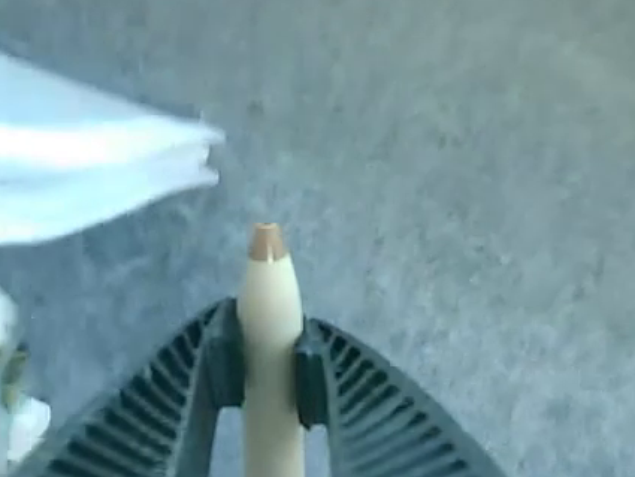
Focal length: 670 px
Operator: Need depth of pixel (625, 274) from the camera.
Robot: Around 11.3 inches.
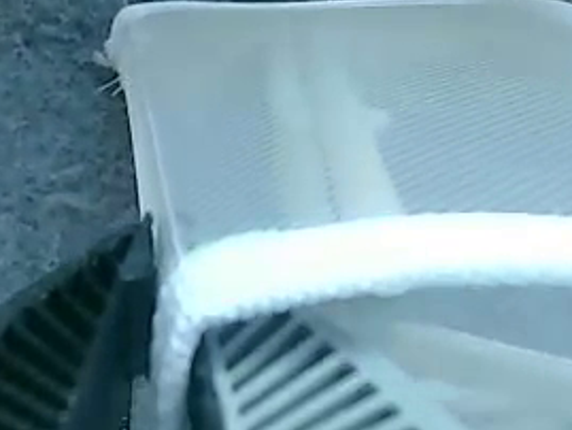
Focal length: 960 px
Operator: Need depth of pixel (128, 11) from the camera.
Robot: Around 11.2 inches.
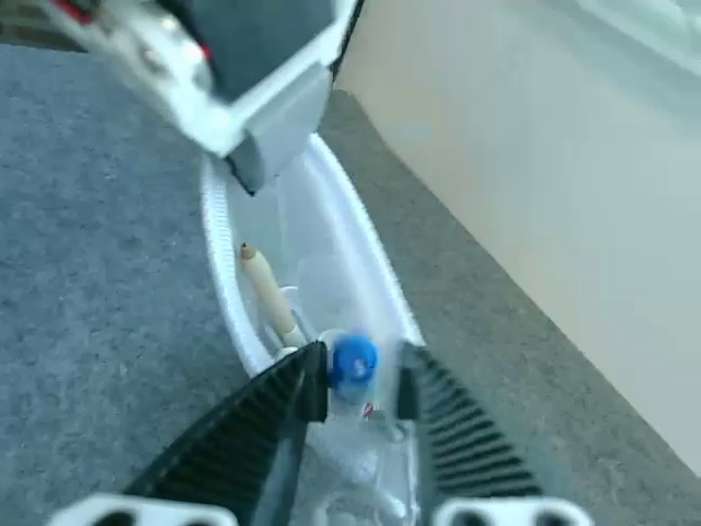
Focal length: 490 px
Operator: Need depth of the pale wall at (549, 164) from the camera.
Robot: Around 18.4 inches.
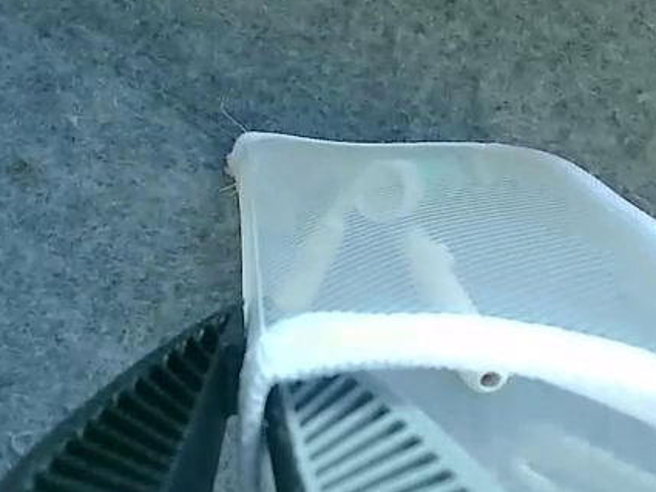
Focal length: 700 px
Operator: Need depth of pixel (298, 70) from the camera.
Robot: Around 12.1 inches.
